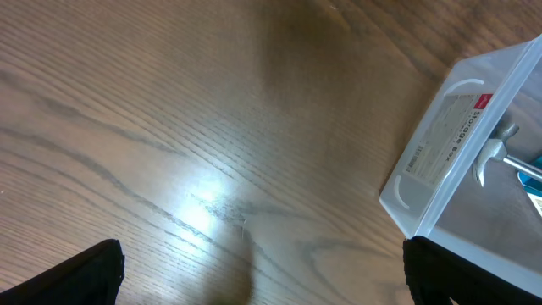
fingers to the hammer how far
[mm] About 282 mm from the hammer.
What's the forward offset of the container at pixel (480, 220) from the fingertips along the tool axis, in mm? I'd say 167 mm.
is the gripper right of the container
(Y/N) N
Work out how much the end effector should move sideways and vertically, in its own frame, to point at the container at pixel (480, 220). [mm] It's 230 mm to the right and 127 mm down.
